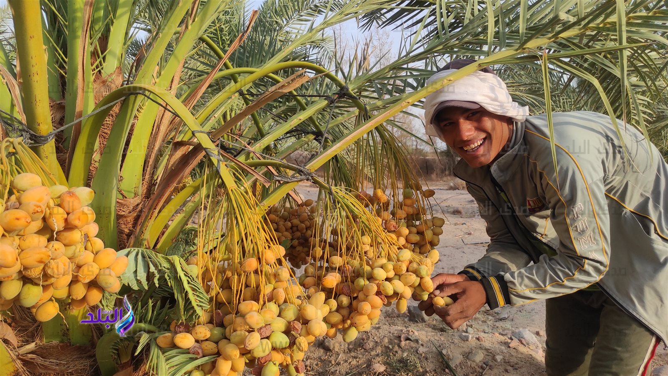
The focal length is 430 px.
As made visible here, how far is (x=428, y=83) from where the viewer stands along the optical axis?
139 centimetres

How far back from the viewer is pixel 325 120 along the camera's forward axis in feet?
7.59

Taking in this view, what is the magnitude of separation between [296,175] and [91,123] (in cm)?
54

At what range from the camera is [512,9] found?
1.54 meters

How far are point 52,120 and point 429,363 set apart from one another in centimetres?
220

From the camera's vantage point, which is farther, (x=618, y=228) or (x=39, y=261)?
(x=618, y=228)

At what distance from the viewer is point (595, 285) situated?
5.78 ft

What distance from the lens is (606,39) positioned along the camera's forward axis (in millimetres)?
1487

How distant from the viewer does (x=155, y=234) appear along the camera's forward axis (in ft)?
4.17

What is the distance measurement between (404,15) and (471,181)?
2.98 feet

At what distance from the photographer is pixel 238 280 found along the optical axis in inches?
42.3

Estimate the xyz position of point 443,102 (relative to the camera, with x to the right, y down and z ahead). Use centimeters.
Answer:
(38, -29, 149)

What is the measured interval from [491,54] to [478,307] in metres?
0.83

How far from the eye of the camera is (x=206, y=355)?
1.02 metres

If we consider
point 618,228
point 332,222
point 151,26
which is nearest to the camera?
point 332,222

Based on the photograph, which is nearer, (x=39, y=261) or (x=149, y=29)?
(x=39, y=261)

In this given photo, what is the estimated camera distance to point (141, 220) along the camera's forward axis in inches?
49.2

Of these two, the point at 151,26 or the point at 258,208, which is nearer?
the point at 258,208

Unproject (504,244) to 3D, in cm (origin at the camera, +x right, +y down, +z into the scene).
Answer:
(78, 26, 196)

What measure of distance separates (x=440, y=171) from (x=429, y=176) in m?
0.45

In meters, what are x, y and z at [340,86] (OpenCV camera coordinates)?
(0.02, -0.36, 1.51)

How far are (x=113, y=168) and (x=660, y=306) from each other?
1.88m

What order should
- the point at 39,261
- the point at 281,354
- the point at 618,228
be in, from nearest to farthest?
the point at 39,261 < the point at 281,354 < the point at 618,228
